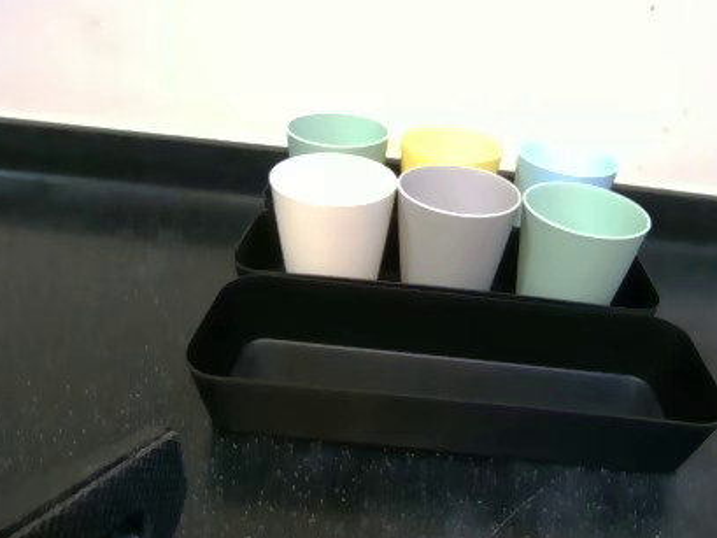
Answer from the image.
If the image were flipped top-to-bottom, would the teal cup seen at 563,258 lie to the right or left of the yellow cup seen at 433,146? right
If the camera image is displayed rotated a half-turn, which side, left or right, would the teal cup seen at 563,258 be on relative to the yellow cup seen at 433,146? left
